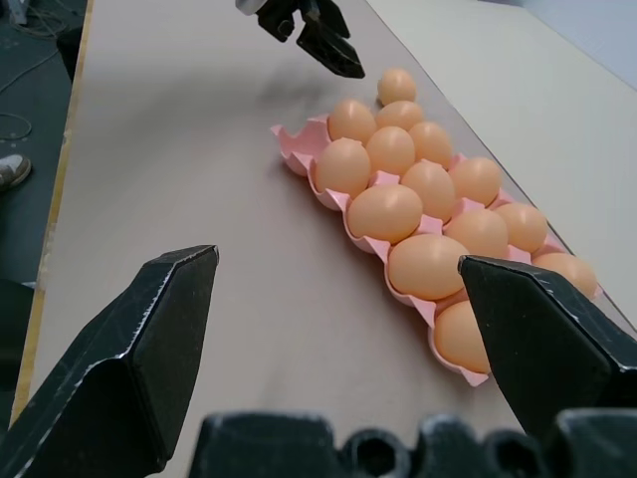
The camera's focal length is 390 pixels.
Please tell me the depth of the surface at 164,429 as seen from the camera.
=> 66 millimetres
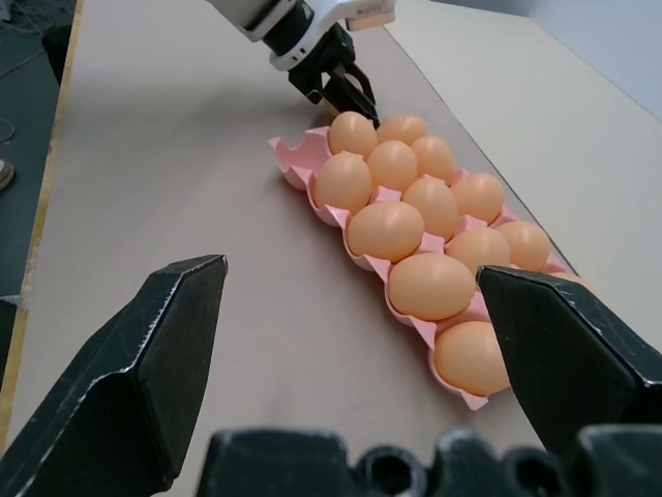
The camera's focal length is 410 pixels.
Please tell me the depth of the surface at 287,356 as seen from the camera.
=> 228 millimetres
